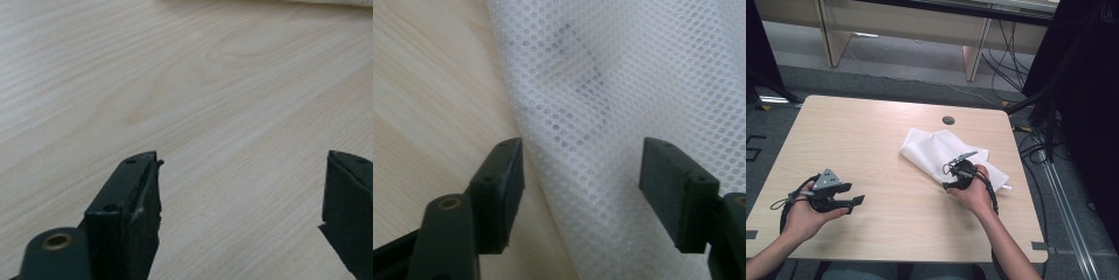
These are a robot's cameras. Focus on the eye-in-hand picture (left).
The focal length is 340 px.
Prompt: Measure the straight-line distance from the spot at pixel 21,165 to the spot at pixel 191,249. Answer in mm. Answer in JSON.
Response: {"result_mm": 96}

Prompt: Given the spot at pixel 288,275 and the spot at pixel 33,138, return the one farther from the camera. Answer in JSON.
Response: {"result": "spot at pixel 33,138"}

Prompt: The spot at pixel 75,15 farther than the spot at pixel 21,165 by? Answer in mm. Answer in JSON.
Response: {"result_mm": 80}

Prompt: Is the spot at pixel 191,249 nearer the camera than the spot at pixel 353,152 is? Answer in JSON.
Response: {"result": true}

